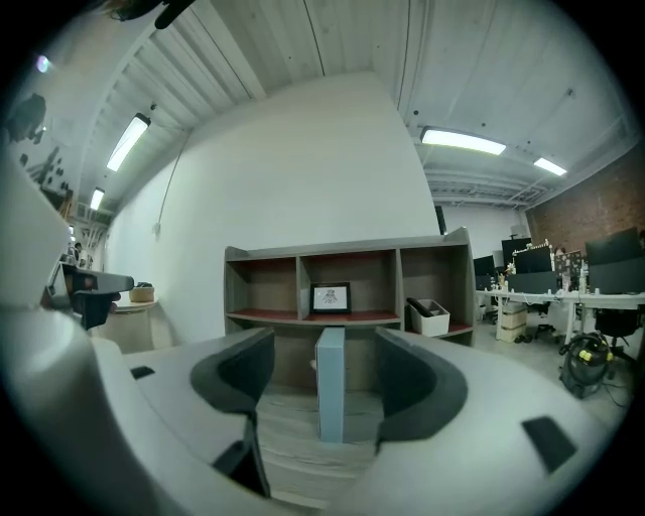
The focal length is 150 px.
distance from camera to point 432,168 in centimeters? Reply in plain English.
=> The distance from the camera to point 432,168 is 182.6 cm.
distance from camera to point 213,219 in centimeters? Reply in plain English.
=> The distance from the camera to point 213,219 is 72.8 cm.
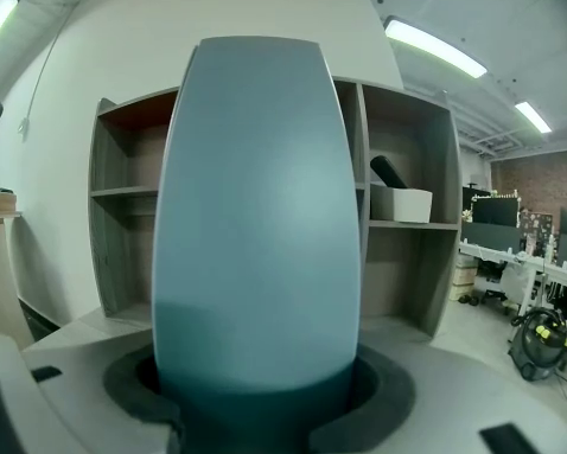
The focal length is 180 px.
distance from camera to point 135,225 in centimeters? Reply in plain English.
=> The distance from the camera to point 135,225 is 40.7 cm.
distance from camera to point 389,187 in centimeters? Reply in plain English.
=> The distance from the camera to point 389,187 is 32.8 cm.
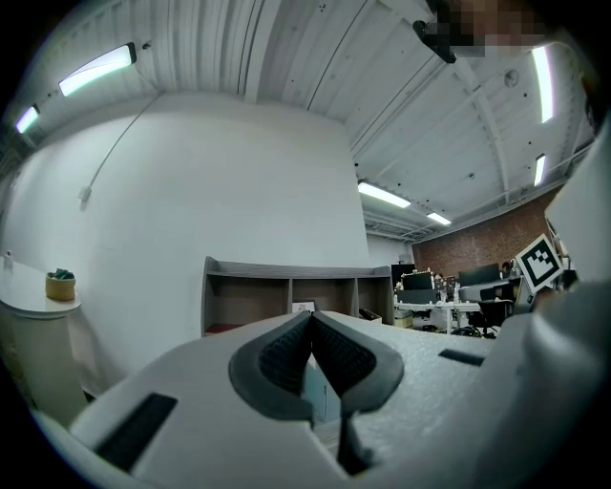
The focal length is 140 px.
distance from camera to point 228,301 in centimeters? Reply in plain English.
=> The distance from the camera to point 228,301 is 52.5 cm.
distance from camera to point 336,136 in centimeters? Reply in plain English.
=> The distance from the camera to point 336,136 is 111.9 cm.
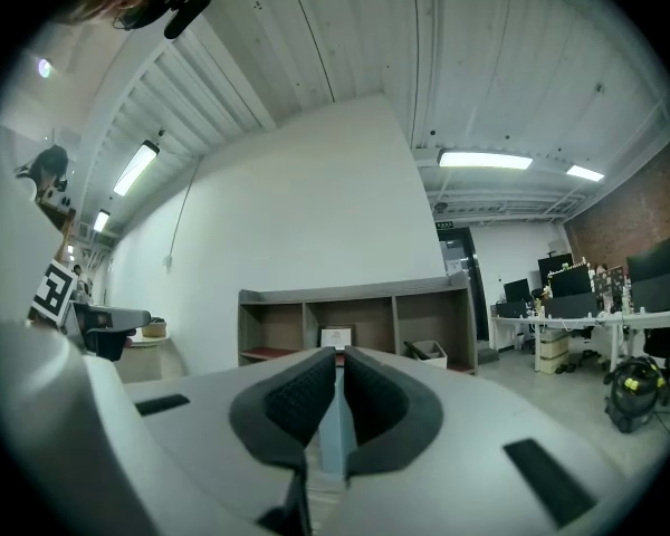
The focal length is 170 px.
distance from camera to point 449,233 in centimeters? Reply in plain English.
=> The distance from the camera to point 449,233 is 292.1 cm.
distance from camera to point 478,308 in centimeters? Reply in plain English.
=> The distance from the camera to point 478,308 is 251.4 cm.
